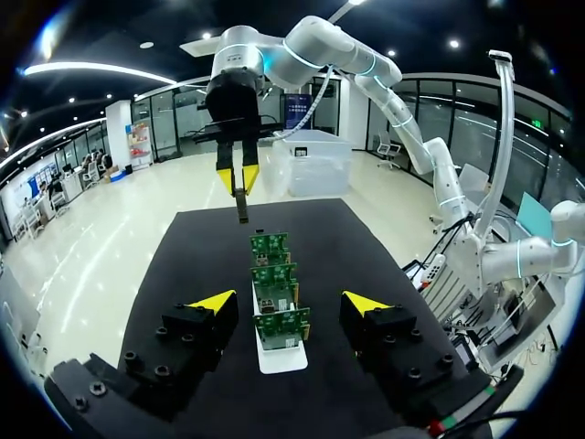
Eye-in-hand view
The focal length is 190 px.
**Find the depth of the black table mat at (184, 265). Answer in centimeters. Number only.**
44.5

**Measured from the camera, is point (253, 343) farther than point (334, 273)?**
No

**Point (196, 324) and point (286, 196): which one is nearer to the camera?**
point (196, 324)

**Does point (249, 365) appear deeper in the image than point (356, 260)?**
No

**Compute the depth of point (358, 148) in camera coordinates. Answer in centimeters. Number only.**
510.8

